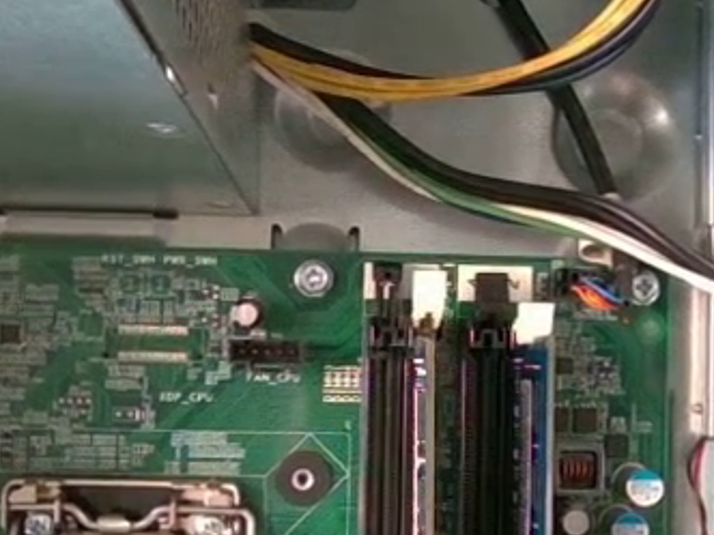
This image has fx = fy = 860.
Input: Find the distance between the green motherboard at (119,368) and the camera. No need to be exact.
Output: 7 inches
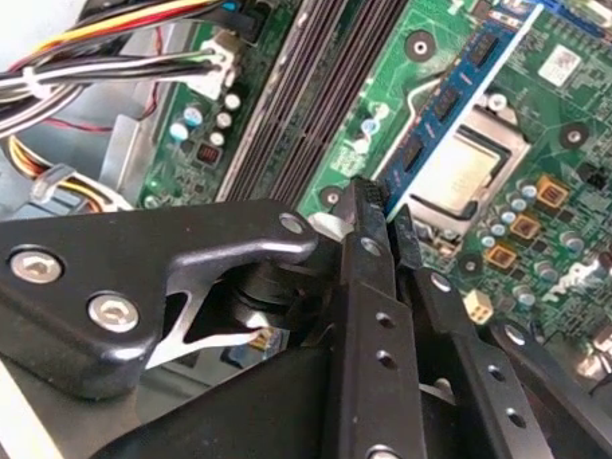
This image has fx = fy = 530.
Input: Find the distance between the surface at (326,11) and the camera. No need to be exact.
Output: 8 inches
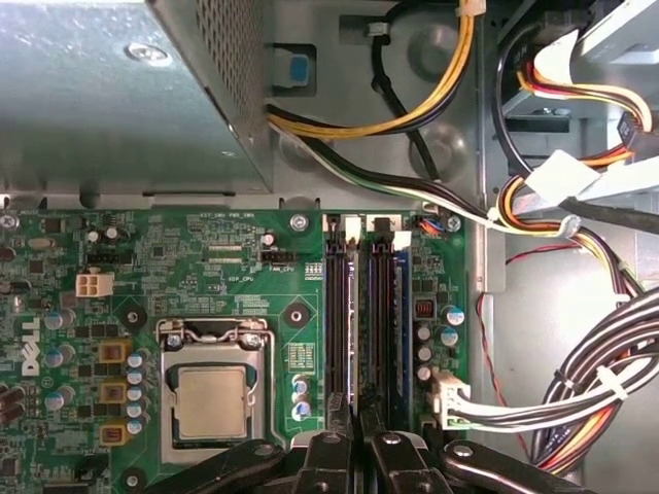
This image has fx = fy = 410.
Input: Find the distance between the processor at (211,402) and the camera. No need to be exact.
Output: 7 inches
